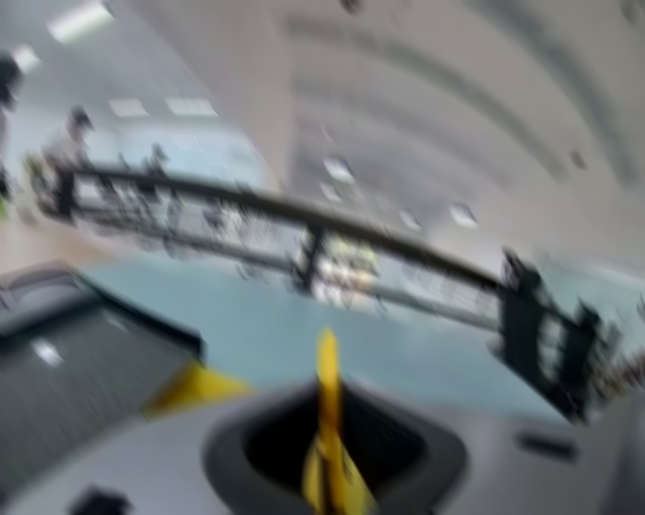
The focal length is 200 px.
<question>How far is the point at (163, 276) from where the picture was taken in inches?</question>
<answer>16.3</answer>
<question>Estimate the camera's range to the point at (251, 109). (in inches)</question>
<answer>111.4</answer>
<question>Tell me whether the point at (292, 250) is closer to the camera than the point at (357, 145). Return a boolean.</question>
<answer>False</answer>
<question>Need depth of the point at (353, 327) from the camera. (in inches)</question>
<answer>18.6</answer>
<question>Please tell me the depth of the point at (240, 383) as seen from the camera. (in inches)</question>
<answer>6.3</answer>
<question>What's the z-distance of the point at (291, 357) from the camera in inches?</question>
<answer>11.5</answer>
